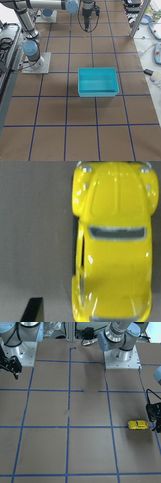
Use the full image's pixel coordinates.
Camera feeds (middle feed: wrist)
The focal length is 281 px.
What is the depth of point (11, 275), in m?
0.18
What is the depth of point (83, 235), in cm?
14.4
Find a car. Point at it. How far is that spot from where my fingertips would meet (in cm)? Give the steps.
Where the fingertips would meet: pixel (108, 310), depth ≈ 16.0 cm
Car: pixel (114, 250), depth ≈ 13.9 cm
Forward = object depth - fingertip depth = 13.9 - 16.0 = -2.1 cm
Right of the fingertips ≈ 0.2 cm
Down from the fingertips ≈ -3.7 cm
Straight-line distance = √(forward² + right² + down²) = √((-2.1)² + 0.2² + (-3.7)²) = 4.3 cm
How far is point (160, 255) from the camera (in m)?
0.18
